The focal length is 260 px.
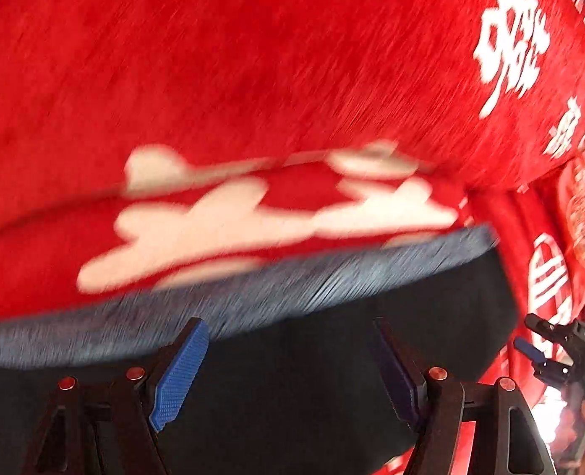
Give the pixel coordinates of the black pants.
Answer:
(294,390)

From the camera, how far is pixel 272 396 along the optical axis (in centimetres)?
15.6

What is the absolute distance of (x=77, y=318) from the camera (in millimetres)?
132

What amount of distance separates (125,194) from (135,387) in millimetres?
162

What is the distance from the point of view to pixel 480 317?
0.215 meters

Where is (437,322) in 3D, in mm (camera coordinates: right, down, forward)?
(132, 75, 200)

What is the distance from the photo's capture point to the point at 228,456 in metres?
0.131

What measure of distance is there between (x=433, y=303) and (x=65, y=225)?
0.328 metres

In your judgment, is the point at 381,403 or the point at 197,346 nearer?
the point at 197,346

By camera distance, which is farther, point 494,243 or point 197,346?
point 494,243

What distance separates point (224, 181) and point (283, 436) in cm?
20.4

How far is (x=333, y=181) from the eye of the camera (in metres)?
0.234

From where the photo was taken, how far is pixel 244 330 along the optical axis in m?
0.168

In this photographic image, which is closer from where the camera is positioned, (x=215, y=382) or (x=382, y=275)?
(x=215, y=382)

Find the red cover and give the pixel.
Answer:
(244,92)

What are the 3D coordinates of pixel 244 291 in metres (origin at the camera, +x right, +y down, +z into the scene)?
(-0.032, 0.037, 0.172)

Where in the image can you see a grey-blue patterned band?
[244,297]

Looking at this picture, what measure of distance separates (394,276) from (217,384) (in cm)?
16.1

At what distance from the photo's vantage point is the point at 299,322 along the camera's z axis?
180mm

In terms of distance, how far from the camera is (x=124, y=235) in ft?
0.558
